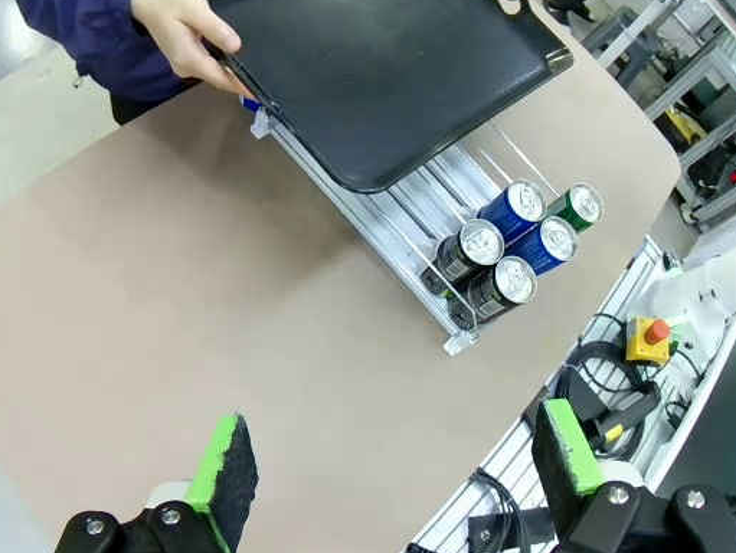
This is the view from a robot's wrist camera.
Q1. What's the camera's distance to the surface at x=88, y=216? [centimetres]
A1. approx. 53.6 centimetres

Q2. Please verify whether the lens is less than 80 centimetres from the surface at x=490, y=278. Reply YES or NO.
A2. YES

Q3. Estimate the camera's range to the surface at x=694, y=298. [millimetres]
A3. approx. 834 millimetres

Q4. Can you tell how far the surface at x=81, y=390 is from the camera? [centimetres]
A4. approx. 47.6 centimetres

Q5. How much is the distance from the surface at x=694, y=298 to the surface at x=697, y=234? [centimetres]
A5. approx. 180.7 centimetres

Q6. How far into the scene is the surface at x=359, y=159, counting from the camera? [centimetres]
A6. approx. 46.7 centimetres

